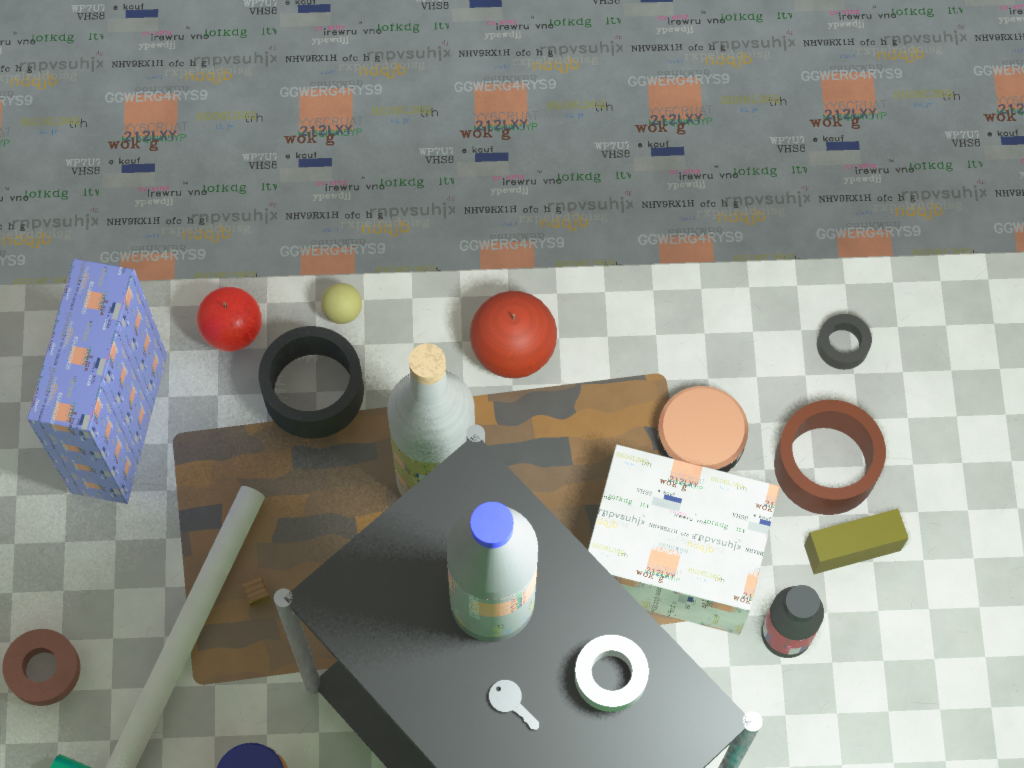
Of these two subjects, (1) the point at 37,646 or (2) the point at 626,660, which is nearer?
(2) the point at 626,660

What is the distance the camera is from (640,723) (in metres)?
1.67

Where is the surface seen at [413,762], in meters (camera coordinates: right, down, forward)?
(-0.089, 0.340, 1.955)

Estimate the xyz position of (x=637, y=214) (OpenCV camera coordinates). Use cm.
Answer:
(17.7, -23.9, 307.0)

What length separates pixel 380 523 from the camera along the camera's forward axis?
1.73 meters

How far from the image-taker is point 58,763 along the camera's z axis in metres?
1.94

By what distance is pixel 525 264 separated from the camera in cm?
304.1

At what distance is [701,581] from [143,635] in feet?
1.70

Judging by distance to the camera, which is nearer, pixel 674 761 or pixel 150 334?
pixel 674 761

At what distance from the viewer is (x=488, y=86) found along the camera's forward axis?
3140 mm

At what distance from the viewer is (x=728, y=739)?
1.67 metres

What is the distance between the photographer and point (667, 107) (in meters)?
3.13

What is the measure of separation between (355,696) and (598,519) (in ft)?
0.90

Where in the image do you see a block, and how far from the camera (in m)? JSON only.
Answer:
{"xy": [256, 592], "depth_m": 2.003}

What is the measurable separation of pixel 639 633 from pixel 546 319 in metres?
0.44

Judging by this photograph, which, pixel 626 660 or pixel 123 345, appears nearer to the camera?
pixel 626 660

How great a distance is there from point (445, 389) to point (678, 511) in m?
0.27

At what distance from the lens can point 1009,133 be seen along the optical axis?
10.235ft
